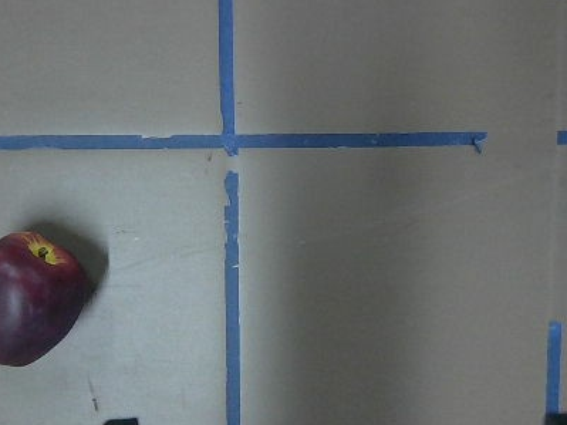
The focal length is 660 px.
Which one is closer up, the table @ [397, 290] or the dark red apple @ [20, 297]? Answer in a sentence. Measured from the camera, the closer of the table @ [397, 290] and the dark red apple @ [20, 297] is the dark red apple.
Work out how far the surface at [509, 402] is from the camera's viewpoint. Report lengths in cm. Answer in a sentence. The surface at [509, 402] appears at a camera distance of 49.7 cm.
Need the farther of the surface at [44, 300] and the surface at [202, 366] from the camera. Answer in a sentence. As for the surface at [44, 300] and the surface at [202, 366], the farther away is the surface at [202, 366].
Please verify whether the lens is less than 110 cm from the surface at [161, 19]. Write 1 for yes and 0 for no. 1
